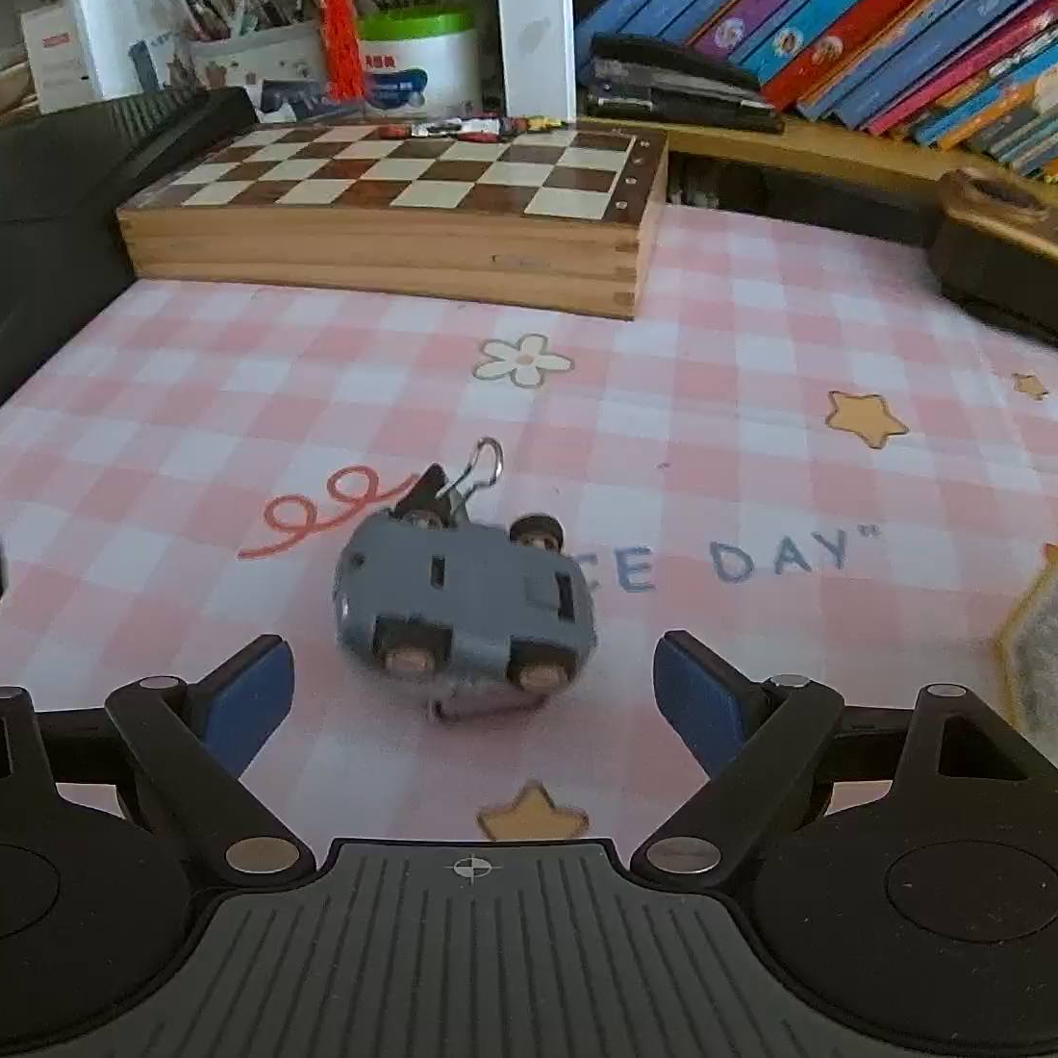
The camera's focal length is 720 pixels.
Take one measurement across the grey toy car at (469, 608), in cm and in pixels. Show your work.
True size ≈ 5.8 cm
Edge pixels: (392, 508), (540, 701)
Size in pixels = √((540 - 392)² + (701 - 508)²) = 243 px
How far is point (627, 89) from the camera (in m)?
0.404
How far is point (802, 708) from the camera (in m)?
0.082
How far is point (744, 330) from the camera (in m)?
0.301
